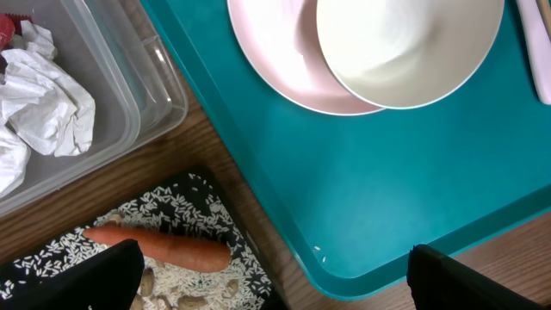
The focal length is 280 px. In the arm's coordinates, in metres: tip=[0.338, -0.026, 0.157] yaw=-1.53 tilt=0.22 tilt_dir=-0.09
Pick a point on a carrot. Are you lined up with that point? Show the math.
Carrot: at (203, 257)
Spot straight below the gripper: (270, 151)
Offset right in the image ~ -0.059 m
Offset up in the image ~ -0.090 m
Image right, in the arm's axes = (cos(yaw), sin(yaw)) = (cos(-1.53), sin(-1.53)) = (0.041, -0.999)
Image up, in the arm's axes = (-sin(yaw), cos(yaw)) = (0.999, 0.041)
Move = offset right * image right + offset up * image up = -0.059 * (0.041, -0.999) + (-0.090) * (0.999, 0.041) = (-0.092, 0.055) m
New position = tip + move = (0.338, -0.026) + (-0.092, 0.055) = (0.246, 0.029) m
Distance to move = sqrt((-0.092)**2 + 0.055**2) = 0.107 m
Lined up (within 0.02 m)? 0.107 >= 0.02, so no
